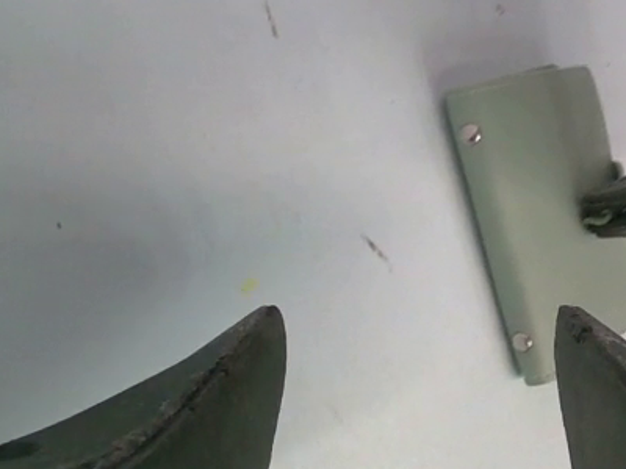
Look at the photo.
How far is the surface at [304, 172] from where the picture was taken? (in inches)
about 7.5 in
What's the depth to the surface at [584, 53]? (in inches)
about 11.0 in
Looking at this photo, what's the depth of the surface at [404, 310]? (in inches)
about 8.0 in
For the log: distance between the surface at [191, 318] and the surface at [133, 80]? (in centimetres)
about 5.8 cm
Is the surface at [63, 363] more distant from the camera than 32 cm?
no
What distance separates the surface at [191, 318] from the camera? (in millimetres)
about 167 mm
